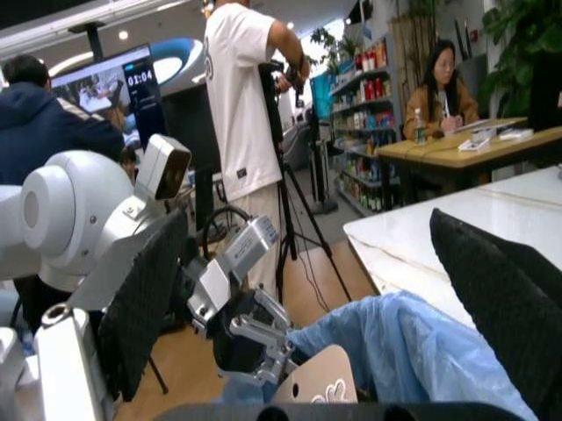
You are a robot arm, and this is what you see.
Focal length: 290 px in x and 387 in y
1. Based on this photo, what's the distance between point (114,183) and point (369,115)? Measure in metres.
about 3.065 metres
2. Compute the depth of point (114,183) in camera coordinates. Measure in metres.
about 0.260 metres
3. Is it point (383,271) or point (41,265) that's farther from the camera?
point (383,271)
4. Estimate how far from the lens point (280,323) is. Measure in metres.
about 0.251 metres
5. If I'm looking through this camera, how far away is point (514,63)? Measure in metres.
about 2.196 metres
